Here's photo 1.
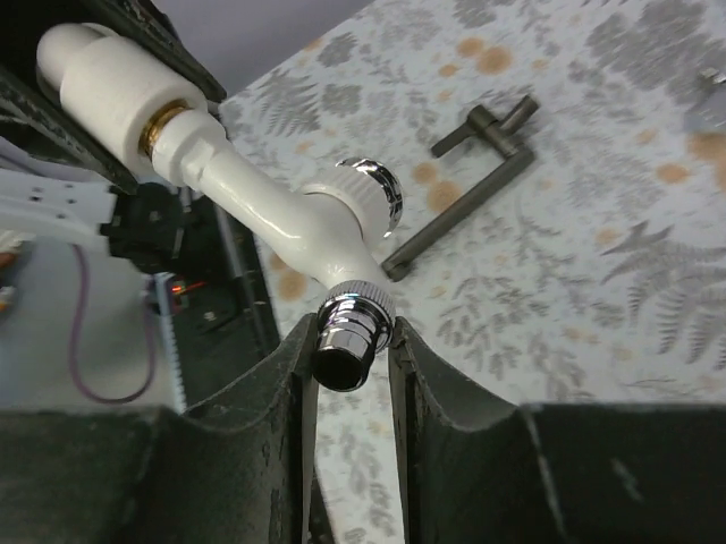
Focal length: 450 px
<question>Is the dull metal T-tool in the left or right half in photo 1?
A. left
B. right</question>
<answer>B.</answer>
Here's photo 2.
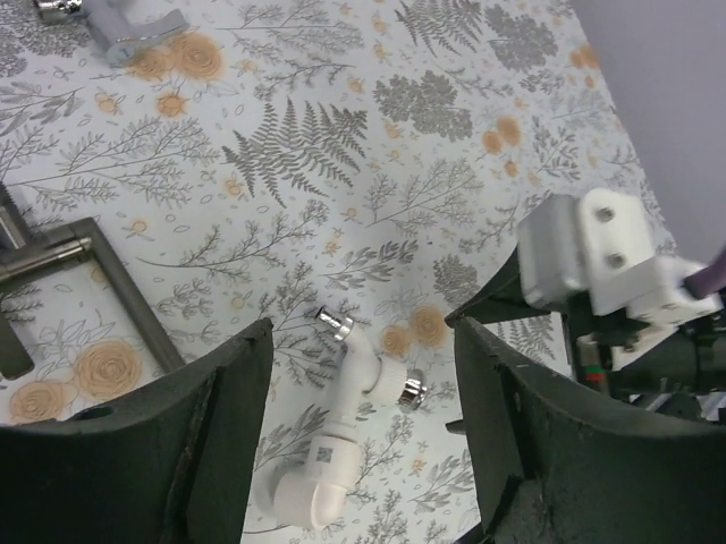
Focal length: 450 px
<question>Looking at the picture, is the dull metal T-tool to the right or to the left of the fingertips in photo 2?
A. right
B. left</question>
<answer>B.</answer>
